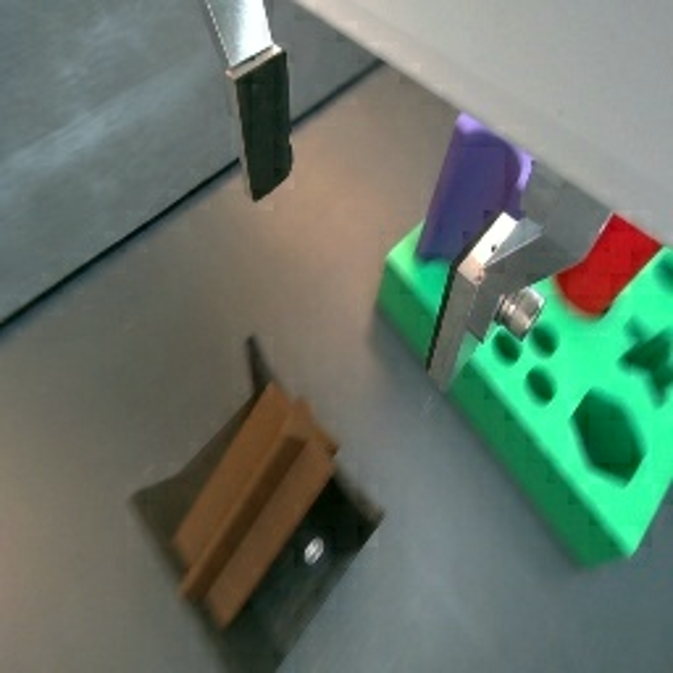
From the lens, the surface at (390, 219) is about sixteen inches away.
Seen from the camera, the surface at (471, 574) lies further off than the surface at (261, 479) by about three inches.
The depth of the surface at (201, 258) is fifteen inches.
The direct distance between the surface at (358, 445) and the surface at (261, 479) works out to five inches.
